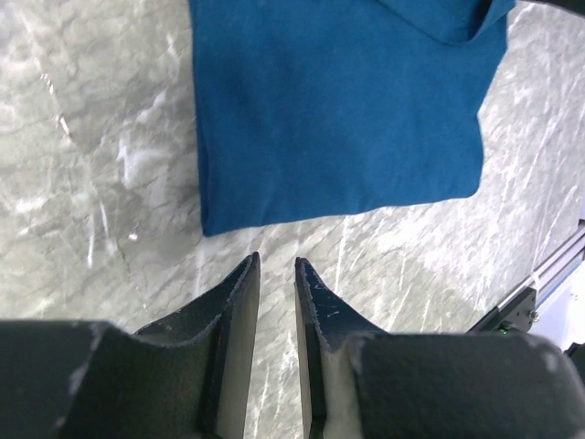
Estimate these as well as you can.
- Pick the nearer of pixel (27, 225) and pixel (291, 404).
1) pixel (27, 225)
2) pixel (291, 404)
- 1
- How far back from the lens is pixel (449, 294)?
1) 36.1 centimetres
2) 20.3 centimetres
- 1
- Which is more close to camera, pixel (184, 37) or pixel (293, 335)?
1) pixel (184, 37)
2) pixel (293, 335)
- 1
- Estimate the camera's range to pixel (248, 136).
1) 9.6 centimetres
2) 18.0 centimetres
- 2
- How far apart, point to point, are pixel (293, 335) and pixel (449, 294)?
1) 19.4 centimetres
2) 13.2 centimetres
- 1
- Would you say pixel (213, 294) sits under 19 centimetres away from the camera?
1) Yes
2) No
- 1
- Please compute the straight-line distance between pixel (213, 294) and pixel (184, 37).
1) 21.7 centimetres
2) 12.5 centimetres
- 2
